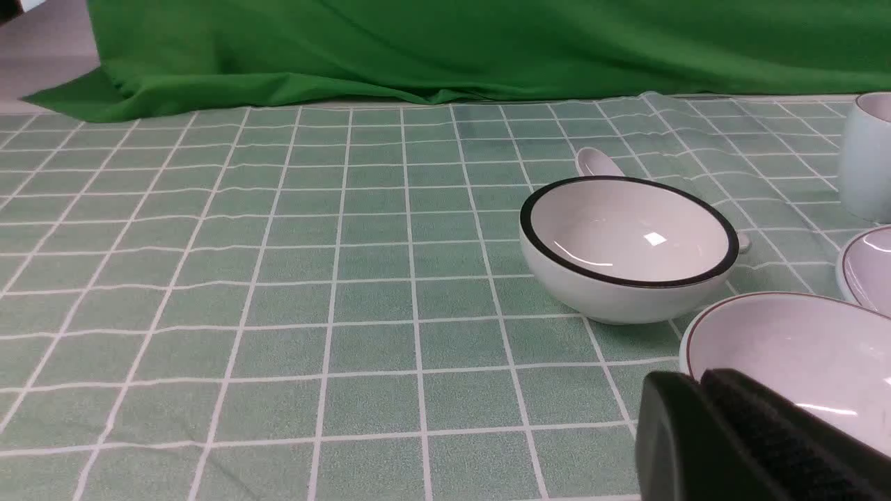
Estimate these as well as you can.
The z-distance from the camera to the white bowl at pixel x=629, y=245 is 365 millimeters.
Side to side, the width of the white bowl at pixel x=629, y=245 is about 109 millimeters.
